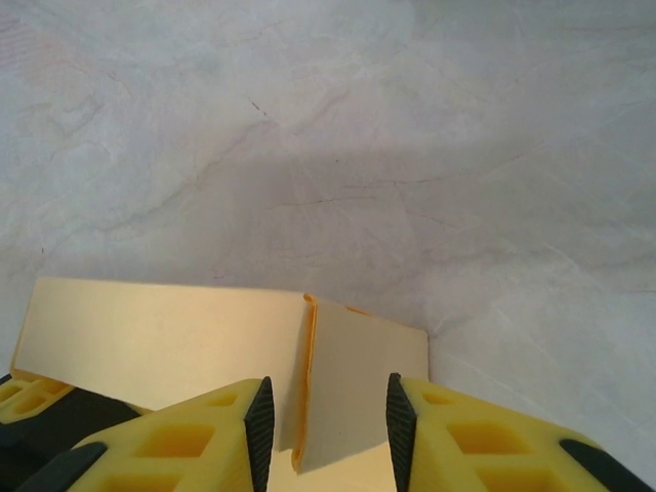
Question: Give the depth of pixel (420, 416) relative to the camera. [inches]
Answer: 2.7 in

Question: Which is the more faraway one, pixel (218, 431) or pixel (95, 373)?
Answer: Pixel (95, 373)

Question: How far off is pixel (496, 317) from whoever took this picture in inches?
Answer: 6.8 in

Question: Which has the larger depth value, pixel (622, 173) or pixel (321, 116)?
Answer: Pixel (321, 116)

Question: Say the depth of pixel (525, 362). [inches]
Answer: 6.5 in

